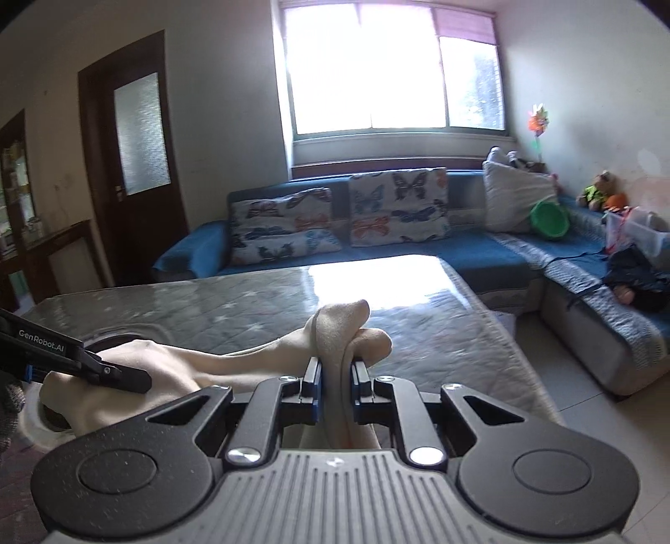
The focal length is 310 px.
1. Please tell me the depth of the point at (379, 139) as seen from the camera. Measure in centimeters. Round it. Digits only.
233
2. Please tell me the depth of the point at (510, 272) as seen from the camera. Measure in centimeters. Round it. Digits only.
133
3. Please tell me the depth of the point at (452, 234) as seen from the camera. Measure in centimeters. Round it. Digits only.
176
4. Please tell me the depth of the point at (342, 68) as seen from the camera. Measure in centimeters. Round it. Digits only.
215
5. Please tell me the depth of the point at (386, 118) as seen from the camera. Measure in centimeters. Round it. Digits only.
237
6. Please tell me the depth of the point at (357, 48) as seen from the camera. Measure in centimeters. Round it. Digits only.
207
